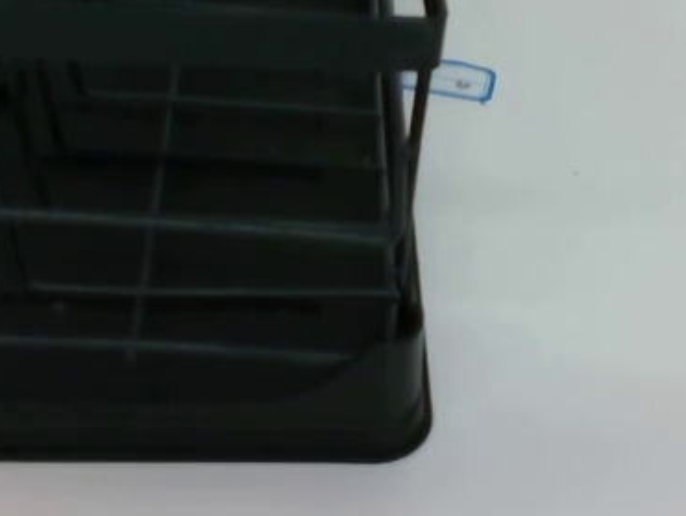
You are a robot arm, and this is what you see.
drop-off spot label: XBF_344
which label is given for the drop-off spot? XBF_344
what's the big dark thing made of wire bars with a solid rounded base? a dark wire rack or basket
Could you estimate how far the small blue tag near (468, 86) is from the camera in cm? 41.2
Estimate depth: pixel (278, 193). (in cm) 33.9
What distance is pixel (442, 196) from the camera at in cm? 36.8
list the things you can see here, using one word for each rack, label
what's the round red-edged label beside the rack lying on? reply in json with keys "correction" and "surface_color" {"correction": "the label is roughly rectangular with a blue edge, not round and red-edged", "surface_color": "white"}
